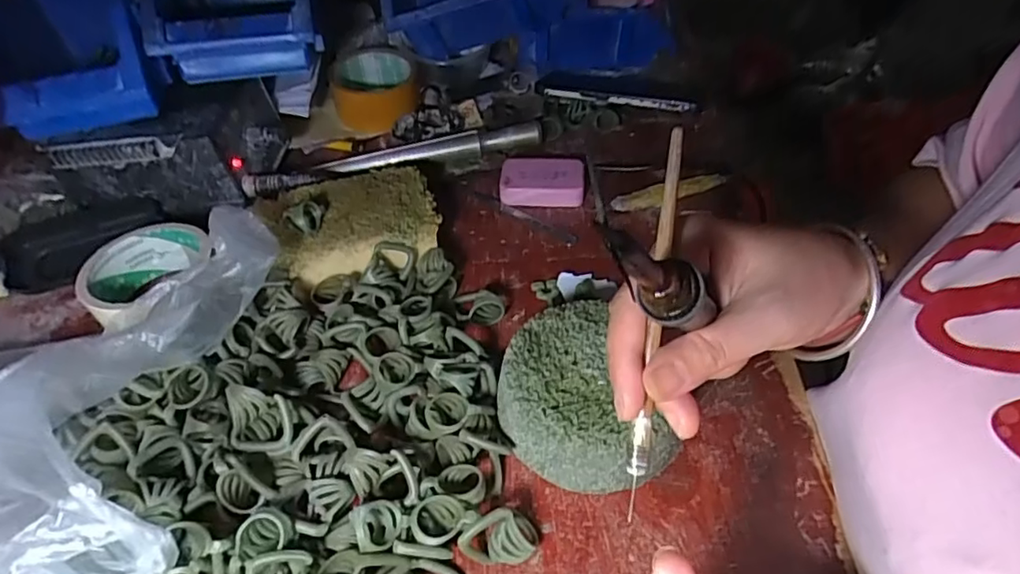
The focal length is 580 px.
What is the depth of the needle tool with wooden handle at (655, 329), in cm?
23.8
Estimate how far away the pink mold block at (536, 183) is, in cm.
50.4
